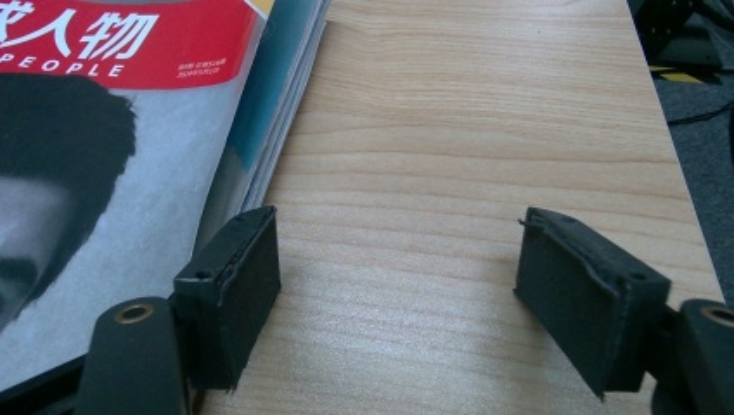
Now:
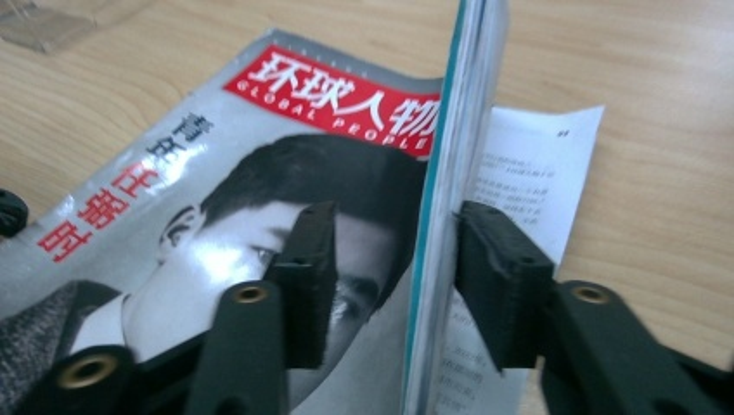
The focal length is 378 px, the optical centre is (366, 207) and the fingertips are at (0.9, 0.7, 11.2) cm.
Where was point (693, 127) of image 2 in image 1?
out of view
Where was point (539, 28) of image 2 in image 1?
out of view
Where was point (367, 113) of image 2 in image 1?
[50, 38]
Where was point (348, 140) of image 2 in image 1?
[19, 76]
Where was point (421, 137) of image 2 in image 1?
[117, 61]
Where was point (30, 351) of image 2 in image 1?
out of view
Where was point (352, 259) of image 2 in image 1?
[3, 233]
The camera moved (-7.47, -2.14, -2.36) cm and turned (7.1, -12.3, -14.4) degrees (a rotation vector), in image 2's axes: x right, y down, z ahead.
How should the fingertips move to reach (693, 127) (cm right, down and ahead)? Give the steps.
In image 1: out of view, so can't triangulate
Depth by eye: about 19.4 cm
Right of the camera: about 17.0 cm
Down from the camera: about -4.2 cm
From the fingertips = (right, down, depth) - fingertips = (17.0, -4.2, 19.4) - (0.9, 0.7, 11.2) = (16.1, -4.9, 8.2) cm
Between the fingers? no
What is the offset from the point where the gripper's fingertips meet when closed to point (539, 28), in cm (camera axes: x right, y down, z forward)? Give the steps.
In image 1: out of view, so can't triangulate
Depth by eye: about 26.0 cm
Right of the camera = (x - centre x) * depth / focal length = (539 - 366) * 26.0 / 378 = 11.9 cm
Down from the camera = (y - centre y) * depth / focal length = (28 - 207) * 26.0 / 378 = -12.3 cm
From the fingertips = (right, down, depth) - fingertips = (11.9, -12.3, 26.0) - (0.9, 0.7, 11.2) = (11.0, -13.0, 14.8) cm
Between the fingers? no
